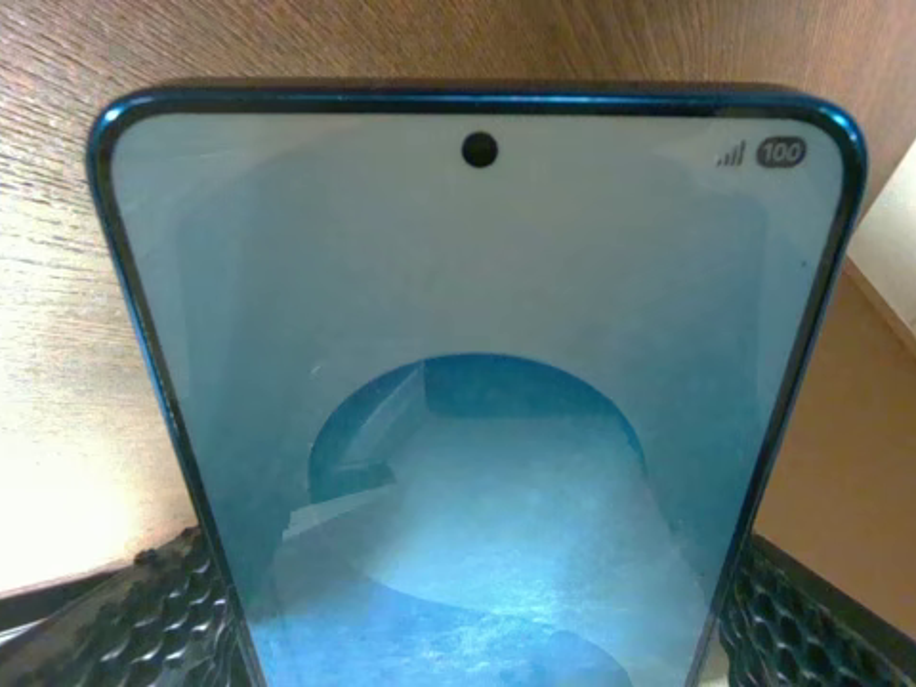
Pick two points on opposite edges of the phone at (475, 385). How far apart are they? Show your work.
True span ≈ 7.6 cm
Opposite edges: (155, 385), (796, 385)
Span in pixels = 796 - 155 = 641 px
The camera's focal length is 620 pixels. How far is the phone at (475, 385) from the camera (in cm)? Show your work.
Depth = focal length · true span / span in pixels = 620 · 7.6 / 641 = 7.4 cm
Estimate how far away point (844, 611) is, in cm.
7.1
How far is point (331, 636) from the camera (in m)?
0.096
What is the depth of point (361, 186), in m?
0.062
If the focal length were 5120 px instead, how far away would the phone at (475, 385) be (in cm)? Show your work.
Depth = focal length · true span / span in pixels = 5120 · 7.6 / 641 = 60.7 cm
